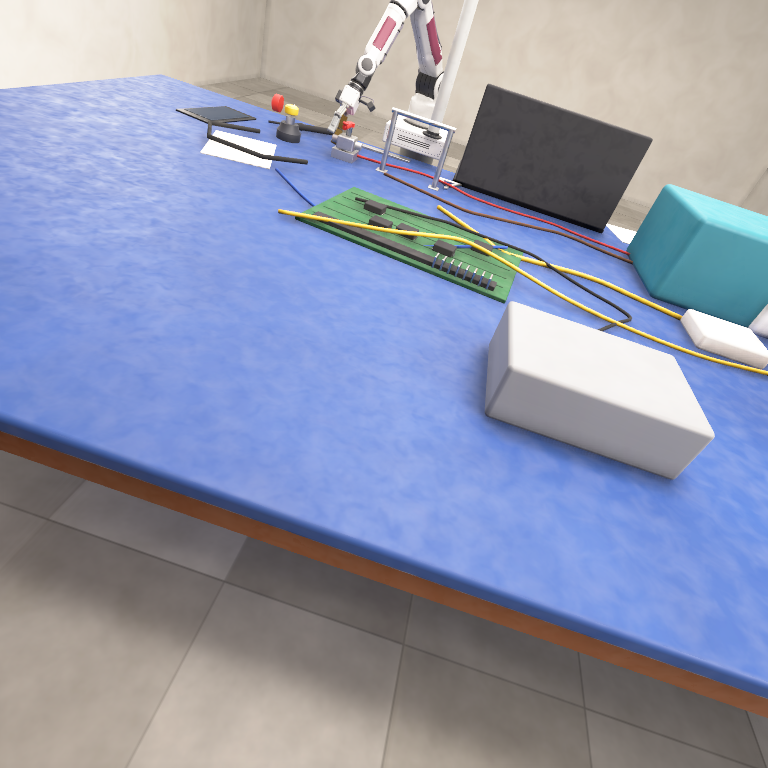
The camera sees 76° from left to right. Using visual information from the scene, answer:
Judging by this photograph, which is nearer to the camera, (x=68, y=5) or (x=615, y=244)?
(x=615, y=244)

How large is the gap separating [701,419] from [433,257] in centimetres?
76.1

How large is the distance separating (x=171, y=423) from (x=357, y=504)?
283 mm

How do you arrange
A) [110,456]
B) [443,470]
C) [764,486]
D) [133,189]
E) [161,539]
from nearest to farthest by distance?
[110,456], [443,470], [764,486], [133,189], [161,539]

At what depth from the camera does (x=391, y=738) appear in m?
1.107

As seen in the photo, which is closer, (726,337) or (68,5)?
(726,337)

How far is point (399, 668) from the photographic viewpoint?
1229mm

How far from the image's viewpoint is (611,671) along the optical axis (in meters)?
1.367

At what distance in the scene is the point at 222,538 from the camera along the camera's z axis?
54.21 inches

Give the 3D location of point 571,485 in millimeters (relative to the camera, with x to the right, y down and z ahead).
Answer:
(305, 165, 791)

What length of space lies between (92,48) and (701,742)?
557.7 cm

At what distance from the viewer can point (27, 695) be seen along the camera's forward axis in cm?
100.2

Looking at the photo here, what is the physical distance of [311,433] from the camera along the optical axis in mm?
732

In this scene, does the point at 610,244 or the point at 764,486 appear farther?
the point at 610,244

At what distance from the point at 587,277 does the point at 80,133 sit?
1.607m

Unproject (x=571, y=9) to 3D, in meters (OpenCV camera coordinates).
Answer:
(2.246, -4.486, 5.824)

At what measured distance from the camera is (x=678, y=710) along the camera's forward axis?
4.363 feet

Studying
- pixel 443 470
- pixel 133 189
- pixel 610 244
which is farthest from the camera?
pixel 610 244

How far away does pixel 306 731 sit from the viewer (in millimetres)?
1076

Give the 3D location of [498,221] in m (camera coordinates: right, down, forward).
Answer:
(0.431, -0.612, 1.831)

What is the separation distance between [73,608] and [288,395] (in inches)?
33.52

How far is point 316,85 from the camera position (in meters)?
6.844

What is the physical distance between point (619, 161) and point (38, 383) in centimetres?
203.8
